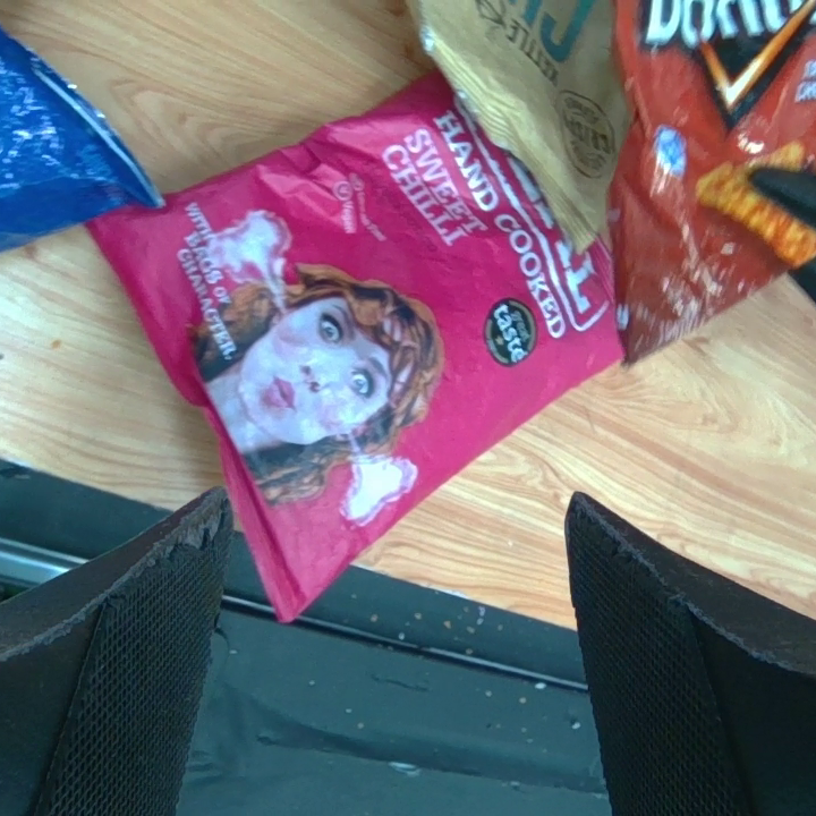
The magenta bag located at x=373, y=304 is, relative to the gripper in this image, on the left.
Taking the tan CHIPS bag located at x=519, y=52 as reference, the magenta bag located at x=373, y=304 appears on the left side in the photo.
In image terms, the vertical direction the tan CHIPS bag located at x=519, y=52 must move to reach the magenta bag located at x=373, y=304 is down.
